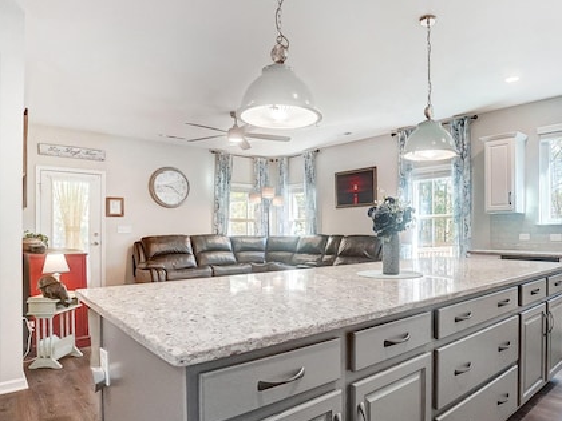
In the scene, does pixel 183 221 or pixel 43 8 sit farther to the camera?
pixel 183 221

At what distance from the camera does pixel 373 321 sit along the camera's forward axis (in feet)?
4.29

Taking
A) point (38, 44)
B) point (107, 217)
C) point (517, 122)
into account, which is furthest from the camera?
point (107, 217)

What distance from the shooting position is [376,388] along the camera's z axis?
1273mm

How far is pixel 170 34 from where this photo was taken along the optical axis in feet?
11.2

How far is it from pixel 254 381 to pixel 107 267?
6.45m

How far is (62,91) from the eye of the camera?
4.94m

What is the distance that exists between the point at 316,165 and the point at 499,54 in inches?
180

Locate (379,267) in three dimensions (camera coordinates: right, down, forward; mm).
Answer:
(733, 426, 2702)

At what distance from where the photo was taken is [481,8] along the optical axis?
2.69 m

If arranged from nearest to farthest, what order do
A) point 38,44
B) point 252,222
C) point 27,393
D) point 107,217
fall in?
point 27,393
point 38,44
point 107,217
point 252,222

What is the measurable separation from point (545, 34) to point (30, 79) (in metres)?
5.05

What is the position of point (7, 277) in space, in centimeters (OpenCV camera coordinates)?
(-202, 52, 318)

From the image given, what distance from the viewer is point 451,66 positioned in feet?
11.9

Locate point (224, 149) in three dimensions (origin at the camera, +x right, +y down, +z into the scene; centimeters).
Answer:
(-104, -117, 780)

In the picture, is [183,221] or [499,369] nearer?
[499,369]

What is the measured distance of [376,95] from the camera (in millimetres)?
4588

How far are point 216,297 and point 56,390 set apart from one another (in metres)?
2.28

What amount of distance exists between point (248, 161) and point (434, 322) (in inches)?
284

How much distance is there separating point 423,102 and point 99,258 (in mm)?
5576

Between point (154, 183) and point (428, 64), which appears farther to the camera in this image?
point (154, 183)

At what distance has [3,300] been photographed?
10.3 feet

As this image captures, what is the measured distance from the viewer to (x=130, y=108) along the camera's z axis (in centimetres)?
550
